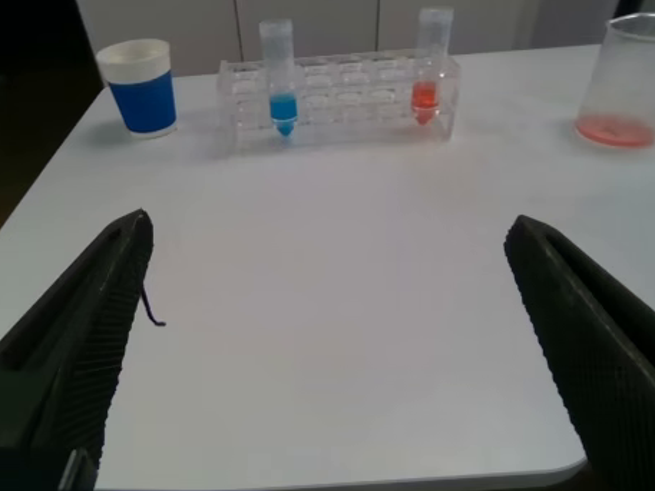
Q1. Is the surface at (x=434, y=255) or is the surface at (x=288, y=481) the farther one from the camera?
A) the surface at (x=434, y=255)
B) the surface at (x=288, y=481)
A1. A

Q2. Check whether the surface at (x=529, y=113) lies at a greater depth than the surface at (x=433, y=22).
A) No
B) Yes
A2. B

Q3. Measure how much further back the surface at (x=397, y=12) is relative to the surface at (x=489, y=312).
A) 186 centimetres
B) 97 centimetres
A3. B

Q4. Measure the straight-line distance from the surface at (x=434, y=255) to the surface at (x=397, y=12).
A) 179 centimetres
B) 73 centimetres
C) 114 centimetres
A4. C

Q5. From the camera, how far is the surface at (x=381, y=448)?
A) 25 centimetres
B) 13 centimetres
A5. A

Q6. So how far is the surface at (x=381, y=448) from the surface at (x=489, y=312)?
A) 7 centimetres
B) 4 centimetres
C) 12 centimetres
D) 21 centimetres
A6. C

